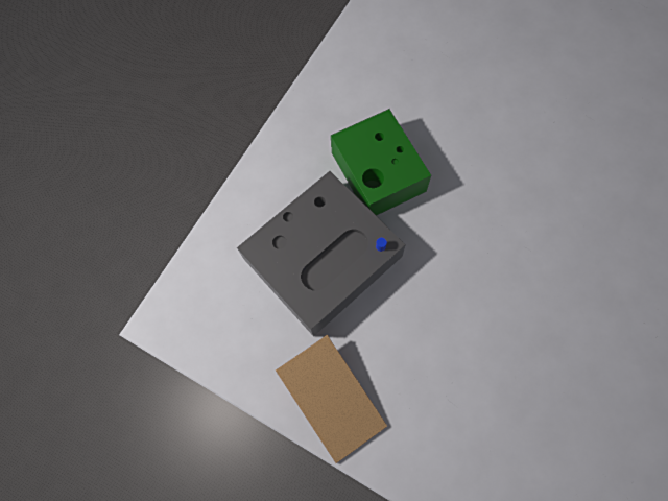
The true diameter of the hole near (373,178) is 0.031 meters.
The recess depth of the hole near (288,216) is 0.007 meters.
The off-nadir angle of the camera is 19°.
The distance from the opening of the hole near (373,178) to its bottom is 0.038 meters.
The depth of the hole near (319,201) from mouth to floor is 0.017 meters.
